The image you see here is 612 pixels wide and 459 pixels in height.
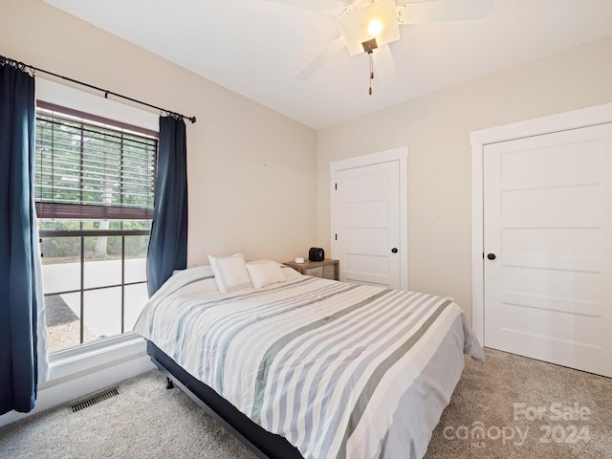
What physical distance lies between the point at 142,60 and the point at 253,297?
2262mm

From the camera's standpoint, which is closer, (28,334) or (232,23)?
(28,334)

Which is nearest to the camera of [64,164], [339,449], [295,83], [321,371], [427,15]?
[339,449]

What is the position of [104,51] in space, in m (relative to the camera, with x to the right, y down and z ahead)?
(-1.59, -1.41, 2.02)

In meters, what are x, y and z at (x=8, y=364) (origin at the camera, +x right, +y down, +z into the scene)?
(-1.77, 0.80, 1.51)

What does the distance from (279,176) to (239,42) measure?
1570mm

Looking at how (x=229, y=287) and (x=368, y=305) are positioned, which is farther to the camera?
(x=229, y=287)

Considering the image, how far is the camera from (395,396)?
3.20ft

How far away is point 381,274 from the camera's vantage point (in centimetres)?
337

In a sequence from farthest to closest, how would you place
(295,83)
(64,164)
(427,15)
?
1. (295,83)
2. (64,164)
3. (427,15)

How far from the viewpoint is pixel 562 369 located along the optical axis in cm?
223

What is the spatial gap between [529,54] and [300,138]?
2568mm

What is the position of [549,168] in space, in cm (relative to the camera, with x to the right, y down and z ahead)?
(223, -56, 234)

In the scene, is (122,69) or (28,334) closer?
(28,334)

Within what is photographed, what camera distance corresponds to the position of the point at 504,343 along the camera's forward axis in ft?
8.41

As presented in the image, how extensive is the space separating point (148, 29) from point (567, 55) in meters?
3.54

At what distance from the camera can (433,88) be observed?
9.33ft

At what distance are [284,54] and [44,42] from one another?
172 cm

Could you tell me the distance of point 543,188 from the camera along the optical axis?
2.36 metres

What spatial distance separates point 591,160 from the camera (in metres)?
2.17

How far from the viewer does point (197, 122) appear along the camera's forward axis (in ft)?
8.46

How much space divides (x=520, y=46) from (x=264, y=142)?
8.63 ft

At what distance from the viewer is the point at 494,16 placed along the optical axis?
186cm
